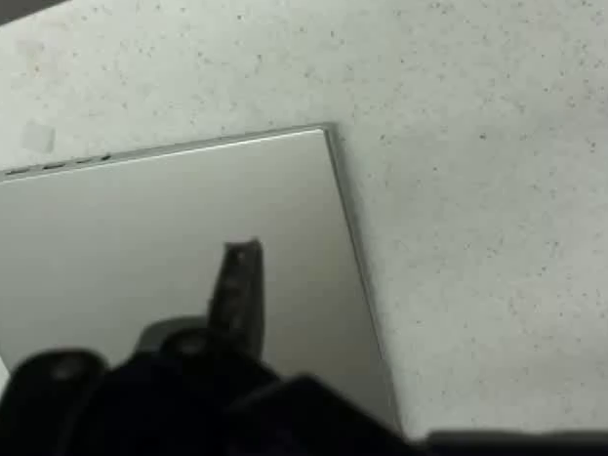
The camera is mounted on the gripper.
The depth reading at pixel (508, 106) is 33.9 cm.
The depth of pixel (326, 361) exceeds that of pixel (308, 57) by 8.1 cm.
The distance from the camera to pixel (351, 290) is 39.5 cm.
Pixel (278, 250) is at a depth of 39.2 cm.
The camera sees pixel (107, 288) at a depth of 42.9 cm.
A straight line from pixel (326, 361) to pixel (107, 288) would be 13.6 cm long.
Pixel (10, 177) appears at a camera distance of 40.3 cm.
